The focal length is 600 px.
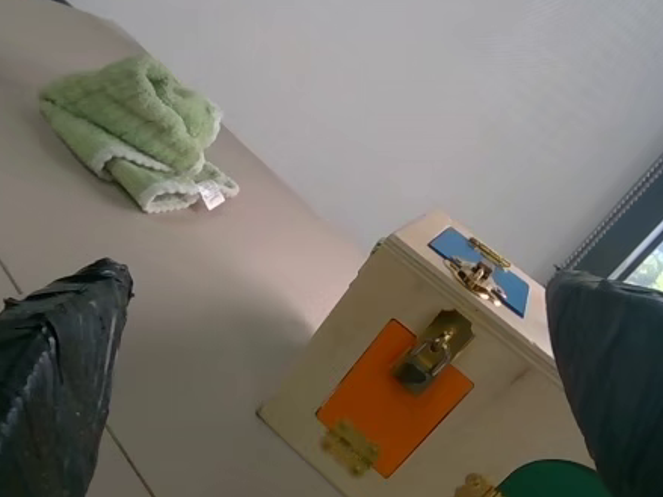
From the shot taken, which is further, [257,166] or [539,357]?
[257,166]

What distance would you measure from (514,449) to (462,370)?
4.2cm

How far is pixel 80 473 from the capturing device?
7.5cm

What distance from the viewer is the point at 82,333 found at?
76 mm

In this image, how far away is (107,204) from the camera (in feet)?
1.295

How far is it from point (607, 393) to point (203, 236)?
1.243 feet

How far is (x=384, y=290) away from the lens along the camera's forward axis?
286mm

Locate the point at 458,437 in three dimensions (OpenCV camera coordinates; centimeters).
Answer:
(5.8, 8.8, 28.2)

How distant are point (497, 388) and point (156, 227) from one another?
0.823 feet

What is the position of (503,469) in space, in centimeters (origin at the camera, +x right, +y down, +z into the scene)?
(7.8, 10.1, 27.9)

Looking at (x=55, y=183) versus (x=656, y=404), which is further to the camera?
(x=55, y=183)

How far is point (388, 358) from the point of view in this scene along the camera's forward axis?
287 mm

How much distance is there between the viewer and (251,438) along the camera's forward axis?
11.62 inches

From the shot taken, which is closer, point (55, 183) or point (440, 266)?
point (440, 266)

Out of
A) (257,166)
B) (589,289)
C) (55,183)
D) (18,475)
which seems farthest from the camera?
(257,166)

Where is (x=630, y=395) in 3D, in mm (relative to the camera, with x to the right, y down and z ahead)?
(39, 19, 81)

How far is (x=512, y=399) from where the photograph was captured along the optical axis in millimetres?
273

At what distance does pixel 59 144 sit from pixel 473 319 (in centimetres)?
32.3

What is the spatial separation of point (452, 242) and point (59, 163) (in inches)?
10.67

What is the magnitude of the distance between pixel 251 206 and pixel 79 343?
1.554 feet

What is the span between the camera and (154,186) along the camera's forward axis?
397 mm

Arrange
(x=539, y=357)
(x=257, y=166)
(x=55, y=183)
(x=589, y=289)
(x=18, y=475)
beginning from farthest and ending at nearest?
(x=257, y=166) → (x=55, y=183) → (x=539, y=357) → (x=589, y=289) → (x=18, y=475)

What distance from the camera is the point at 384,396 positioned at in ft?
0.950
